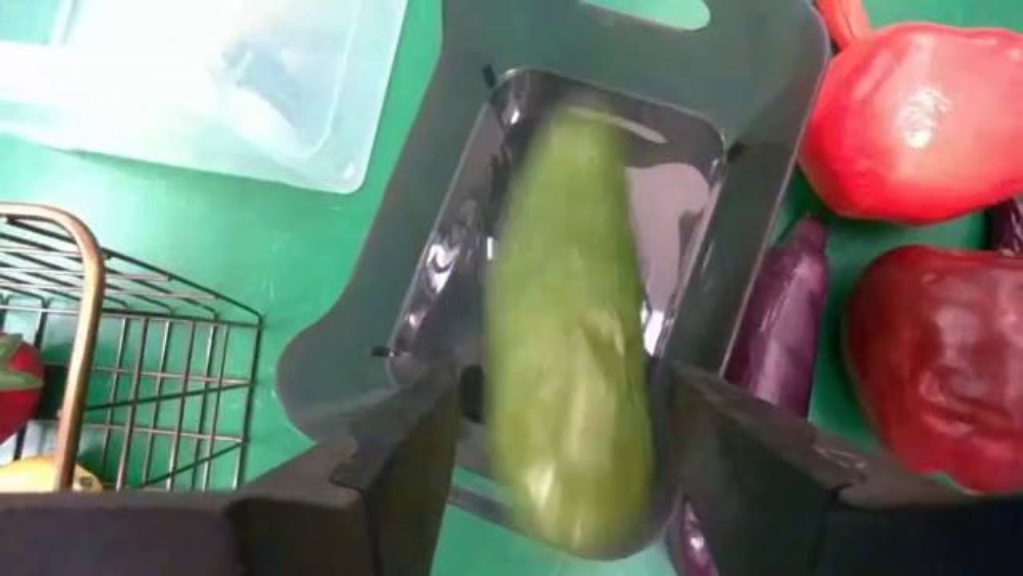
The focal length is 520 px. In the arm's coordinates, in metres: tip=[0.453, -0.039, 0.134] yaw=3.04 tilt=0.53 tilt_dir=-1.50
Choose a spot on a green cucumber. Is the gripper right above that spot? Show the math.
Green cucumber: pixel (569, 368)
Going straight down, the gripper lands at: (565, 384)
Error right in the image: about 0.002 m
Error up in the image: about 0.004 m
Image right, in the arm's axes = (cos(yaw), sin(yaw)) = (cos(3.04), sin(3.04)) = (-0.995, 0.101)
Image up, in the arm's axes = (-sin(yaw), cos(yaw)) = (-0.101, -0.995)
Move = error right * image right + error up * image up = 0.002 * (-0.995, 0.101) + 0.004 * (-0.101, -0.995) = (-0.002, -0.004) m
Goal = tip + move = (0.453, -0.039) + (-0.002, -0.004) = (0.451, -0.043) m
Distance to move = sqrt((-0.002)^2 + (-0.004)^2) = 0.004 m
Lined up (within 0.02 m)? 0.004 < 0.02, so yes
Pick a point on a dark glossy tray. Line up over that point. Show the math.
Dark glossy tray: pixel (721, 96)
Going straight down, the gripper lands at: (565, 384)
Error right in the image: about 0.068 m
Error up in the image: about 0.121 m
Image right, in the arm's axes = (cos(yaw), sin(yaw)) = (cos(3.04), sin(3.04)) = (-0.995, 0.101)
Image up, in the arm's axes = (-sin(yaw), cos(yaw)) = (-0.101, -0.995)
Move = error right * image right + error up * image up = 0.068 * (-0.995, 0.101) + 0.121 * (-0.101, -0.995) = (-0.080, -0.114) m
Goal = tip + move = (0.453, -0.039) + (-0.080, -0.114) = (0.373, -0.153) m
Distance to move = sqrt((-0.080)^2 + (-0.114)^2) = 0.139 m
Lined up already (within 0.02 m)? 0.139 >= 0.02, so no
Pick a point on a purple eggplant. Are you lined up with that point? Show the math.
Purple eggplant: pixel (774, 320)
Going straight down, the gripper lands at: (565, 384)
Error right in the image: about 0.083 m
Error up in the image: about 0.025 m
Image right, in the arm's axes = (cos(yaw), sin(yaw)) = (cos(3.04), sin(3.04)) = (-0.995, 0.101)
Image up, in the arm's axes = (-sin(yaw), cos(yaw)) = (-0.101, -0.995)
Move = error right * image right + error up * image up = 0.083 * (-0.995, 0.101) + 0.025 * (-0.101, -0.995) = (-0.085, -0.016) m
Goal = tip + move = (0.453, -0.039) + (-0.085, -0.016) = (0.368, -0.055) m
Distance to move = sqrt((-0.085)^2 + (-0.016)^2) = 0.086 m
Lined up (within 0.02 m)? 0.086 >= 0.02, so no
